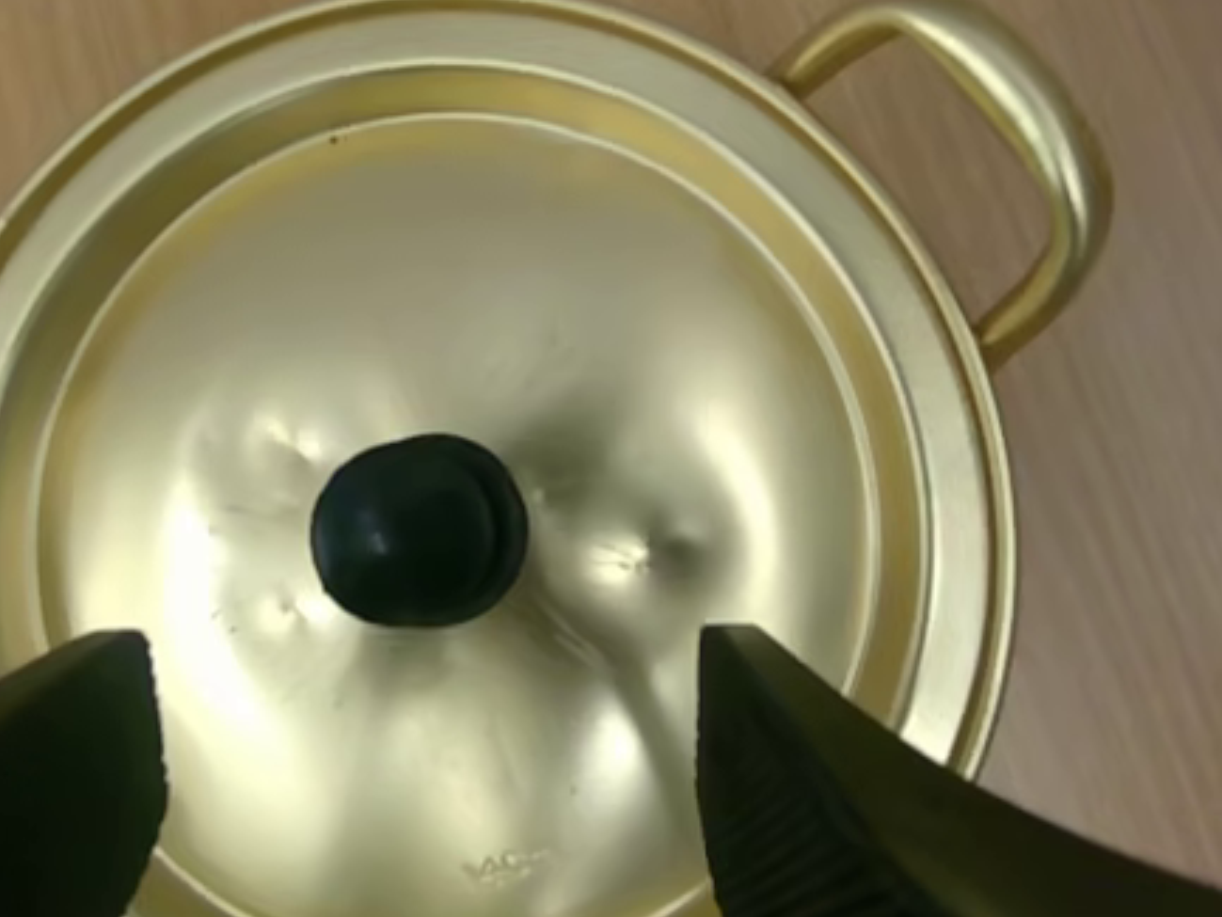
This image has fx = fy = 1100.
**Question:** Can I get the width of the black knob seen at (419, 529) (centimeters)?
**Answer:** 3.0 centimeters.

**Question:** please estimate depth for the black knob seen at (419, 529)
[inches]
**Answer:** 5.4 inches.

